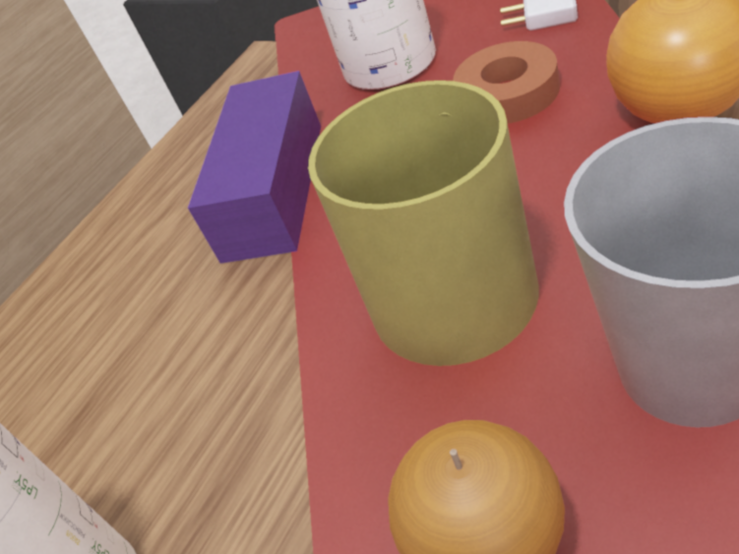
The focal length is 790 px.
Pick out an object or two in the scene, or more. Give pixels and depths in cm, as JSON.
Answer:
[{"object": "block", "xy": [257, 169], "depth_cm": 47.8}, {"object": "mug", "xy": [442, 243], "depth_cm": 33.7}, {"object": "charger", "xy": [545, 8], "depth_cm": 58.0}, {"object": "cup", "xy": [680, 230], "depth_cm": 34.5}]

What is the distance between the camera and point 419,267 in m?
0.346

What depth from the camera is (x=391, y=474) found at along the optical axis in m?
0.362

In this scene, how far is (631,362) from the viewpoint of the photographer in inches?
12.57

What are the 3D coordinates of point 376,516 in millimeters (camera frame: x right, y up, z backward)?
(3, -106, -349)

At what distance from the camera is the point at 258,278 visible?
48.4cm

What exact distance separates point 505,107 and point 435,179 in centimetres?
11.8

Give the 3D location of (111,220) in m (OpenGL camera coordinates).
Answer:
(-0.188, 0.041, -0.574)

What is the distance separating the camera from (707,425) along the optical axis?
1.093 ft

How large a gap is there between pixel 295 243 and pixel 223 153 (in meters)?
0.075

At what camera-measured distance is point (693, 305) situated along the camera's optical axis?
0.265 meters

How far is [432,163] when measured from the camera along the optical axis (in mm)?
415

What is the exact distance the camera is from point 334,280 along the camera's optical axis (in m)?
0.462

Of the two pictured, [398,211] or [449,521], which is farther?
[398,211]

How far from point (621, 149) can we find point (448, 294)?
9.8 cm

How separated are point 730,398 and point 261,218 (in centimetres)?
27.5

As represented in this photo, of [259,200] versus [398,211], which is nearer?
[398,211]

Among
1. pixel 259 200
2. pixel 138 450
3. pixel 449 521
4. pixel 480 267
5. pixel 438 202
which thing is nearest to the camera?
pixel 449 521
